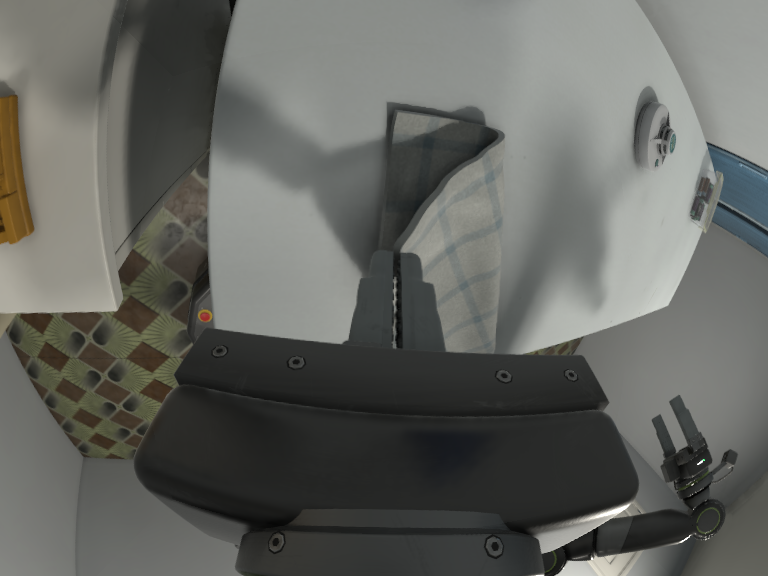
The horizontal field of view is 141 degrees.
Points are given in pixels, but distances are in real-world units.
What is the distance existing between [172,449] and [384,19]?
209mm

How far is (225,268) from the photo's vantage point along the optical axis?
0.582ft

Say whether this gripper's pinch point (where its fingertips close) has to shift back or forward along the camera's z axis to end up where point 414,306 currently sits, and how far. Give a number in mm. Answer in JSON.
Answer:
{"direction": "back", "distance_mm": 47}

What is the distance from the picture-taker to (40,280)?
5.58 inches

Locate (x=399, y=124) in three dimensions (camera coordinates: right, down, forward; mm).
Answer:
(9, -97, 169)

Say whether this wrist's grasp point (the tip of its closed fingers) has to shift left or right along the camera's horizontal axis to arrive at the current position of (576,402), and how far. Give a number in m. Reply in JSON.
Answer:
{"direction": "right", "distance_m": 0.042}

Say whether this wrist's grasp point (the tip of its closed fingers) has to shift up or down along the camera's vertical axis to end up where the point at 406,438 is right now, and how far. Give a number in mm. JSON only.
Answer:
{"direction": "down", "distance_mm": 39}

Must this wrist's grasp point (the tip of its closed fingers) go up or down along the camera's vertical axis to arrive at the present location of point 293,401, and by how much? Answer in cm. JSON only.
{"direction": "down", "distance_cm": 3.5}

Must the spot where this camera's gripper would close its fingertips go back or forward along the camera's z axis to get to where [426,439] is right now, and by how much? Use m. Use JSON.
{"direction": "back", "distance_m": 0.108}

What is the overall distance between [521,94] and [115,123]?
0.329 m

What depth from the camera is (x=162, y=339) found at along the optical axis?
1099 mm

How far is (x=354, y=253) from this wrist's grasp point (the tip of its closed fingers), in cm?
5.5

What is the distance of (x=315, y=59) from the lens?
0.135 metres

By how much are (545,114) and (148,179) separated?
42.3 cm

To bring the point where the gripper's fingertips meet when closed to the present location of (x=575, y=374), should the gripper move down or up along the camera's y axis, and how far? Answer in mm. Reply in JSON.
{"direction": "down", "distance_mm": 34}

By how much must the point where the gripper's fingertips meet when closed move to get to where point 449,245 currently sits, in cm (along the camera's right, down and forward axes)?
(4.1, -2.0, 5.7)

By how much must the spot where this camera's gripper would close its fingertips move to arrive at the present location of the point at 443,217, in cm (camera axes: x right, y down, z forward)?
(3.2, -3.5, 3.0)

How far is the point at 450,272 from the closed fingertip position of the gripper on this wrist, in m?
0.089

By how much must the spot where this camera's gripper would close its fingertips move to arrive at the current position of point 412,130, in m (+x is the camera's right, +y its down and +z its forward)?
(0.012, -0.086, 0.011)

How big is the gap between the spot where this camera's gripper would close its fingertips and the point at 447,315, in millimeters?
120
